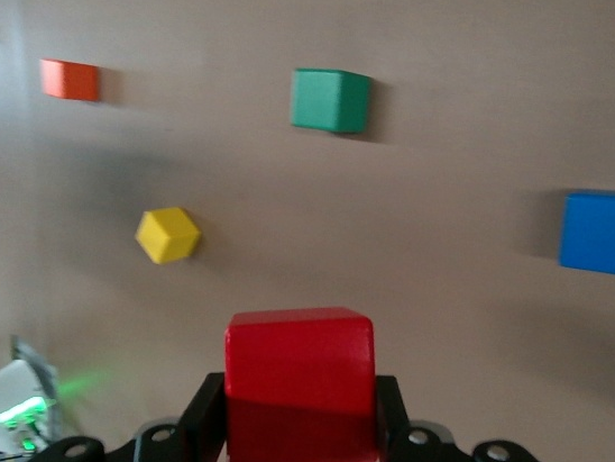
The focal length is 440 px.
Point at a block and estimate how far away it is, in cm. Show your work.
Position in the image: (300, 383)
Opposite edges: (227, 395), (374, 389)
Apparent size = √((374 − 227)² + (395 − 389)²) = 147 px
Actual size ≈ 4.8 cm
Distance = focal length × actual size ÷ apparent size = 440 × 4.8 ÷ 147 = 14.4 cm
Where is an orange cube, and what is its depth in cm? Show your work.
Position in the image: (65, 80)
Opposite edges: (67, 98), (71, 61)
Apparent size = √((71 − 67)² + (98 − 61)²) = 37 px
Actual size ≈ 5.1 cm
Distance = focal length × actual size ÷ apparent size = 440 × 5.1 ÷ 37 = 60.6 cm
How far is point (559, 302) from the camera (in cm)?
34.0
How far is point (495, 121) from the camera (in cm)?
34.3
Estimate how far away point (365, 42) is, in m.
0.392
